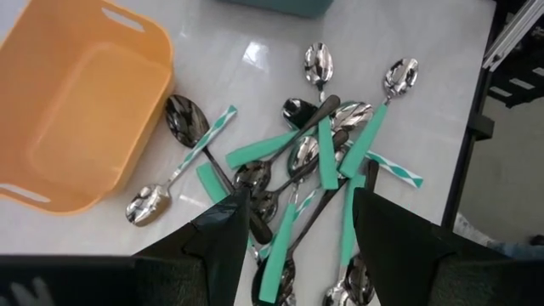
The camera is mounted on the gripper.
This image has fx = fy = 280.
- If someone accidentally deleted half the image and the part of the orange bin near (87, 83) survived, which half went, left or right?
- right
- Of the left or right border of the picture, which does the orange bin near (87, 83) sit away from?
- right
